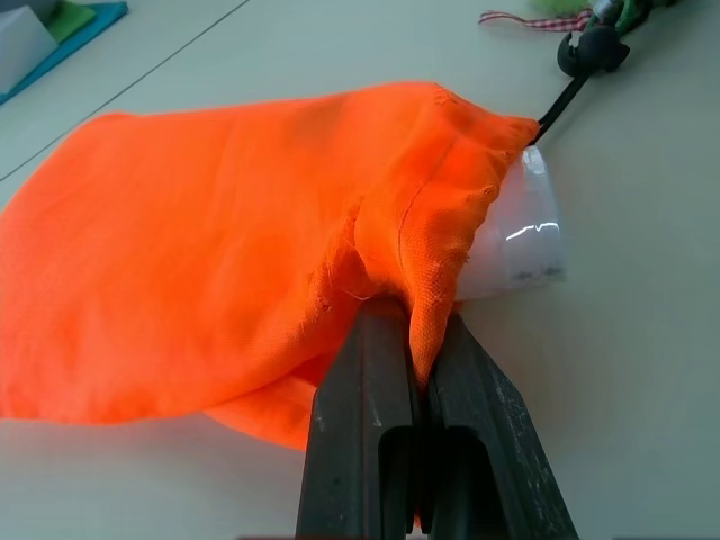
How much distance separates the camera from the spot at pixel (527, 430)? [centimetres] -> 6.2 centimetres
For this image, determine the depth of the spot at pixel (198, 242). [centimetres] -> 14.1 centimetres
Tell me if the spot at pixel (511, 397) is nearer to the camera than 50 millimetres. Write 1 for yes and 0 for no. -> 0
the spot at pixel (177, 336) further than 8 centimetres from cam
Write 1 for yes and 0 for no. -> 1
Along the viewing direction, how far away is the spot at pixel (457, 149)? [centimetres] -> 9.6 centimetres
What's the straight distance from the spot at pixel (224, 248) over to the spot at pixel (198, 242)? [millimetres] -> 12 millimetres
